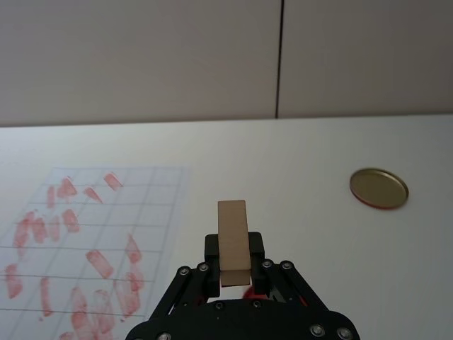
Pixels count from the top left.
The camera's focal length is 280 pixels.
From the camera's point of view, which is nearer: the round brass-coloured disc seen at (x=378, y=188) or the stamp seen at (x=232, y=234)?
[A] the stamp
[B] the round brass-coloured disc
[A] the stamp

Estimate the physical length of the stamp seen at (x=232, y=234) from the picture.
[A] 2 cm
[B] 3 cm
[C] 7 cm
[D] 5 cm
[D] 5 cm

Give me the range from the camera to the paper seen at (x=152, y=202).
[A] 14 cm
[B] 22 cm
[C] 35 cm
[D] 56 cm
[C] 35 cm

